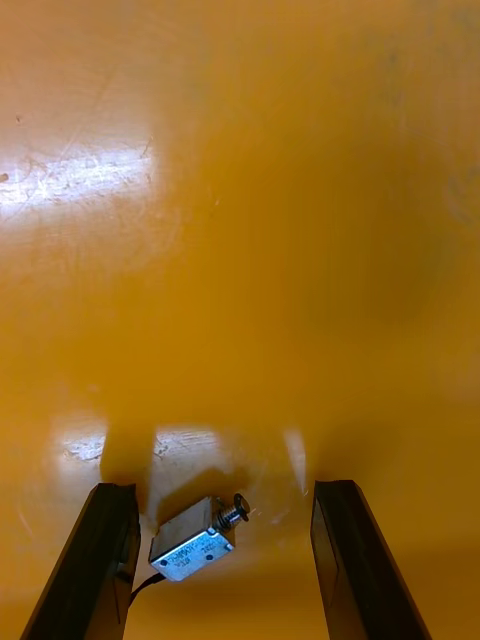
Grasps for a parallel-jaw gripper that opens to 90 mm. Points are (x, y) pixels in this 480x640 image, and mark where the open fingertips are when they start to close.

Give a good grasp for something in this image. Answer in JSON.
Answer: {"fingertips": [[159, 484], [240, 561]]}

